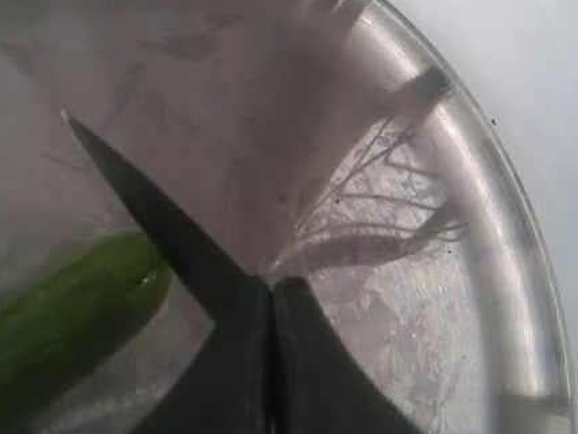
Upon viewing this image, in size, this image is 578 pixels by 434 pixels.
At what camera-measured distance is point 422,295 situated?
0.228m

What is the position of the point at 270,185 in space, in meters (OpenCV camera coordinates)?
(-0.006, -0.010, 0.202)

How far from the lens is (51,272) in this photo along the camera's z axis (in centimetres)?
15.1

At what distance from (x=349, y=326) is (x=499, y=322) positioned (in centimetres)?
6.6

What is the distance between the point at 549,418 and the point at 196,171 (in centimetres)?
15.6

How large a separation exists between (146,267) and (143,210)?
2.6cm

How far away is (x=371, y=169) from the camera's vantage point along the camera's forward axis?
0.226 meters

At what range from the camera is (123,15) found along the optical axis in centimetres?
18.3

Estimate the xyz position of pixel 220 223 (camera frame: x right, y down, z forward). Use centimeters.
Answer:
(-2.0, 0.2, 19.1)

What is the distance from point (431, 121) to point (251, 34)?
77 mm

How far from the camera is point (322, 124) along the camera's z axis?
0.714 ft

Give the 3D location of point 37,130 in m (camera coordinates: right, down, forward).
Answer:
(-0.064, -0.022, 0.167)

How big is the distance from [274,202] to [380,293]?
47 millimetres

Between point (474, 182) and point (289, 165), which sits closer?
point (289, 165)

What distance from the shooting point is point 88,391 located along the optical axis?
0.165 m

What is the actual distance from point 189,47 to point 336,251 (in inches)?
3.07

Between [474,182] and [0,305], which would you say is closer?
[0,305]

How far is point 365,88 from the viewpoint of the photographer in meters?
0.230

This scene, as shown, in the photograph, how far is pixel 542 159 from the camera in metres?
0.287

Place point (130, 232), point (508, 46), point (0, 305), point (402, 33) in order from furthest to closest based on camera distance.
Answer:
point (508, 46) > point (402, 33) > point (130, 232) > point (0, 305)

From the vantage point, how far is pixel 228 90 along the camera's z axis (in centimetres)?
20.0

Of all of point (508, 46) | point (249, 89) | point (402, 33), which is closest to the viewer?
point (249, 89)
